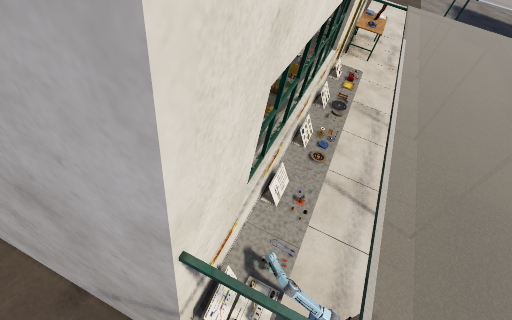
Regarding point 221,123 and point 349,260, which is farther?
point 349,260

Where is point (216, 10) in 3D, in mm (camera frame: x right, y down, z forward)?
(-88, -334, 612)

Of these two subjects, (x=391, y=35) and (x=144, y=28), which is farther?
(x=391, y=35)

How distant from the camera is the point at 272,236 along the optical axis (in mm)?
2787

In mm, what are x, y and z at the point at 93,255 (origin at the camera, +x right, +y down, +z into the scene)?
(-986, 579, 1664)

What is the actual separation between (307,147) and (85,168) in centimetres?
317.4

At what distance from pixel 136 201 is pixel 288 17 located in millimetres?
949

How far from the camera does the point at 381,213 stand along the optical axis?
1.453 metres

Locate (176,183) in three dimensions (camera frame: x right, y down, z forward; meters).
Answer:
(-0.235, 0.069, 0.811)

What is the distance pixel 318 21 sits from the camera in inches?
74.33

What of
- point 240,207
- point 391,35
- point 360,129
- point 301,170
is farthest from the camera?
point 391,35

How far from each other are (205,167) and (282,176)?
222.4cm

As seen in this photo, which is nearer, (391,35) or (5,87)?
(5,87)

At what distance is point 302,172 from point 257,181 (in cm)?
115.3

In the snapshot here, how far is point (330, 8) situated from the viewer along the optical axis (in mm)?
2141

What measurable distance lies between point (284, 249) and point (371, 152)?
11.082ft

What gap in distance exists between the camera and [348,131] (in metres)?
5.606

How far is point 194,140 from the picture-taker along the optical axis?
80.0 cm

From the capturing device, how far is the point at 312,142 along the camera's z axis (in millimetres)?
3881

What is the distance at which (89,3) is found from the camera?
0.453 meters

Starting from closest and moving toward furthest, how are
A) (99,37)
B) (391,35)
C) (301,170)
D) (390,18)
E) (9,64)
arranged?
1. (99,37)
2. (9,64)
3. (301,170)
4. (391,35)
5. (390,18)

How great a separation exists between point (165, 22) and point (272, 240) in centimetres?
253.2

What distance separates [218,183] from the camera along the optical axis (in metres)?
1.250
